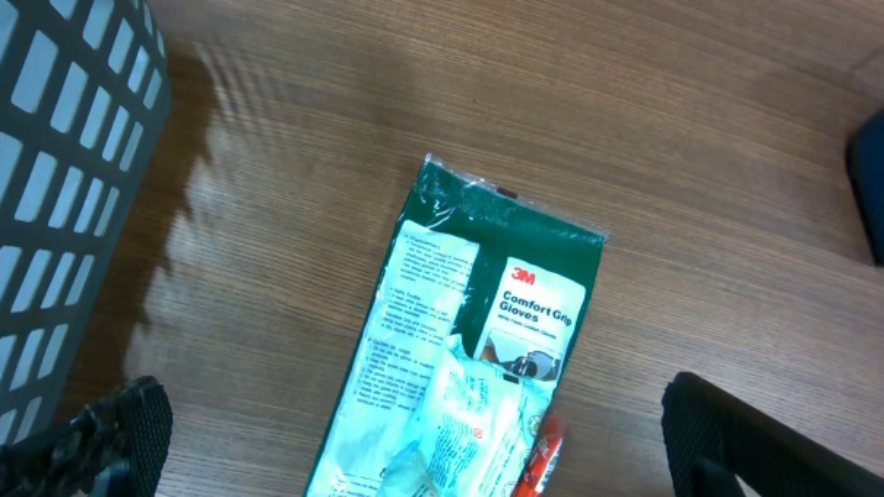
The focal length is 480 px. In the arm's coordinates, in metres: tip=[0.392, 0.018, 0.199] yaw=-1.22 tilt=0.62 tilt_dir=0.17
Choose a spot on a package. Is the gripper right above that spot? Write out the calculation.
Package: pixel (485, 279)
Going straight down, the gripper lands at: (375, 337)
Gap right in the picture ≈ 0.068 m
Gap up in the picture ≈ 0.036 m
Picture right, in the arm's axes = (cos(yaw), sin(yaw)) = (cos(-1.22), sin(-1.22)) = (0.344, -0.939)
Picture up, in the arm's axes = (-sin(yaw), cos(yaw)) = (0.939, 0.344)
Move = gap right × picture right + gap up × picture up = 0.068 × (0.344, -0.939) + 0.036 × (0.939, 0.344) = (0.057, -0.051) m
Goal = tip + move = (0.392, 0.018) + (0.057, -0.051) = (0.449, -0.033) m
Distance to move = √(0.057² + (-0.051)²) = 0.076 m
Lined up (within 0.02 m)? 0.076 ≥ 0.02, so no
